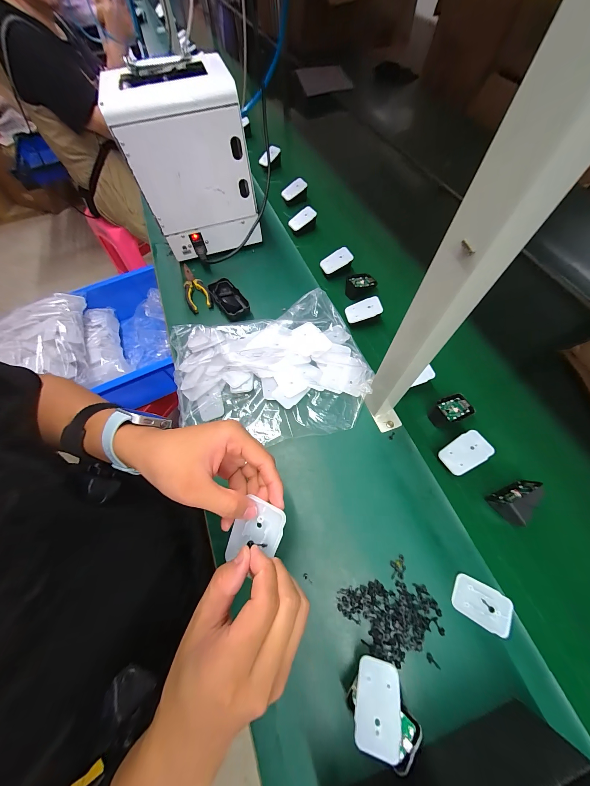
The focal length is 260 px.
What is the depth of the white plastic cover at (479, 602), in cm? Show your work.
Opposite edges: (452, 588), (512, 622)
Actual span ~ 8.7 cm
Span in pixels = sqrt((512 - 452)**2 + (622 - 588)**2) = 69 px
Distance from the camera = focal length * actual span / span in pixels = 260 * 8.7 / 69 = 32.8 cm
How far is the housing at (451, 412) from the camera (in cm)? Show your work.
Opposite edges: (430, 420), (468, 401)
Actual span ~ 7.3 cm
Span in pixels = sqrt((468 - 430)**2 + (420 - 401)**2) = 42 px
Distance from the camera = focal length * actual span / span in pixels = 260 * 7.3 / 42 = 45.2 cm
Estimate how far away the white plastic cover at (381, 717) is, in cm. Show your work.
Opposite edges: (377, 658), (377, 759)
Actual span ~ 10.7 cm
Span in pixels = 759 - 658 = 101 px
Distance from the camera = focal length * actual span / span in pixels = 260 * 10.7 / 101 = 27.5 cm
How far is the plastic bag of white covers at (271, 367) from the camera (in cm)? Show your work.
Opposite edges: (180, 423), (372, 371)
Actual span ~ 35.9 cm
Span in pixels = sqrt((372 - 180)**2 + (423 - 371)**2) = 199 px
Distance from the camera = focal length * actual span / span in pixels = 260 * 35.9 / 199 = 46.9 cm
